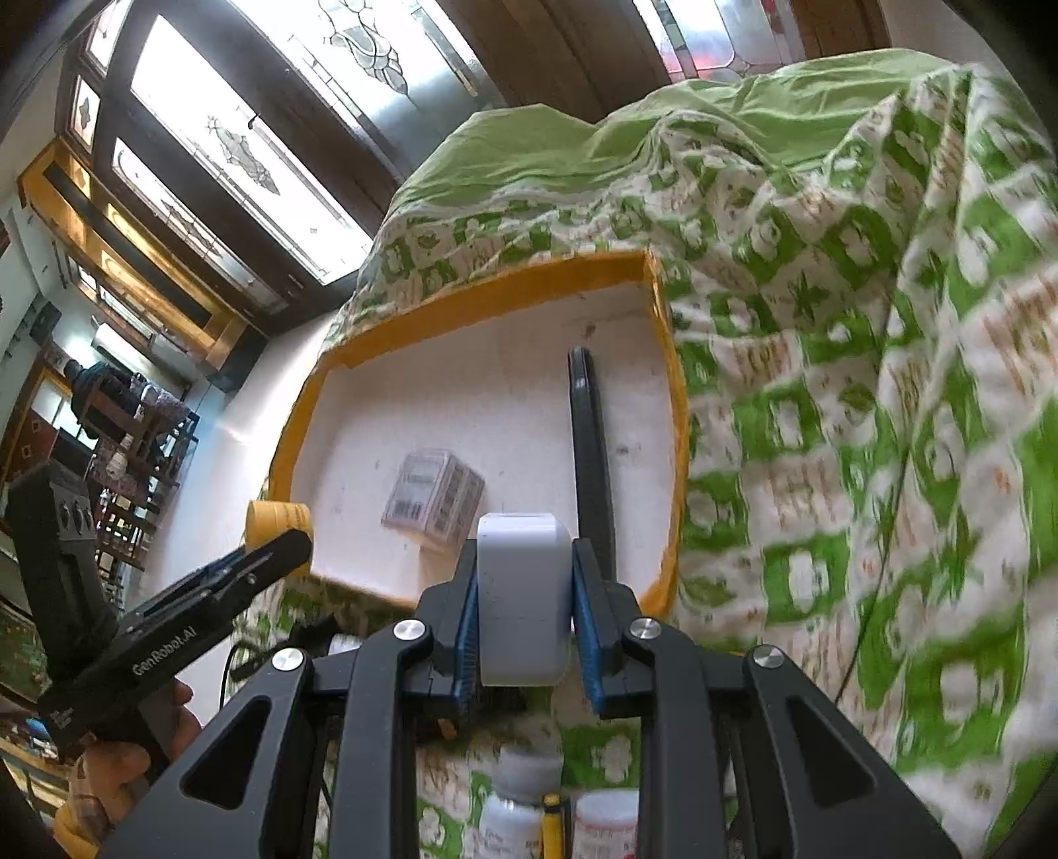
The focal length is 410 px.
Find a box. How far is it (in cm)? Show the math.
Location: (434, 496)
Opposite edges: (419, 542), (453, 454)
Apparent size = sqrt((453 - 419)**2 + (542 - 454)**2) = 94 px
Actual size ~ 5.0 cm
Depth = focal length * actual size / apparent size = 410 * 5.0 / 94 = 21.8 cm
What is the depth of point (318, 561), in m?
0.27
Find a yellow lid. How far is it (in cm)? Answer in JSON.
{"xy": [278, 519], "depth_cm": 17.5}
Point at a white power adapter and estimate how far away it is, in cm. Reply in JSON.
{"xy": [522, 587], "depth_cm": 10.1}
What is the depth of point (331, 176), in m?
1.11
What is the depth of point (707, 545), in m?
0.17
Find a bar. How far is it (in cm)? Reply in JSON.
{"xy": [588, 450], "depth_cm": 19.8}
